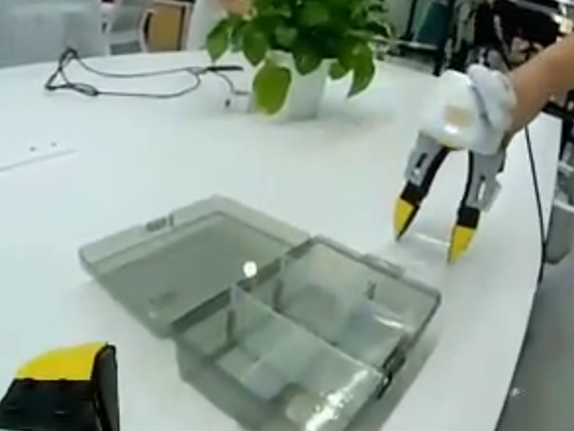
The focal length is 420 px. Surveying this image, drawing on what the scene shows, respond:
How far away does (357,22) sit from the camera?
66.8 cm

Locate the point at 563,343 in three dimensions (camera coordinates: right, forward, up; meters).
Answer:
(0.217, 0.269, -0.113)

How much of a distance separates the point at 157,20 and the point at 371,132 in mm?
4278

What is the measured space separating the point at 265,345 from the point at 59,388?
0.22m

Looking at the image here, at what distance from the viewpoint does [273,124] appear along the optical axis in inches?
28.66

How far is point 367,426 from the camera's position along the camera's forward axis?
0.23 meters

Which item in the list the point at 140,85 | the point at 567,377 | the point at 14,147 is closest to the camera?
the point at 567,377

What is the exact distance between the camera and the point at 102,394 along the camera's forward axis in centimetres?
8.7

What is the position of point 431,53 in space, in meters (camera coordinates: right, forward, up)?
(0.769, 1.992, 0.864)

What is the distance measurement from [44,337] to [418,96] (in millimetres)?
1208

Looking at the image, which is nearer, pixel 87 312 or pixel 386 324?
pixel 87 312

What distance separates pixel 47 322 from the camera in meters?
0.26

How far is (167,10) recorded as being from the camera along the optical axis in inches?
163.96

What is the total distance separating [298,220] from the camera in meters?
0.45

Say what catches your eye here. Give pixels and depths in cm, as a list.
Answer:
- potted plant (300, 44): 67.5 cm
- box (300, 326): 28.4 cm

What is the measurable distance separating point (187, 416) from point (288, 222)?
256mm

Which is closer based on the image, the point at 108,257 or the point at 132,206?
the point at 108,257

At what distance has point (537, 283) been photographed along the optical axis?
15.45 inches
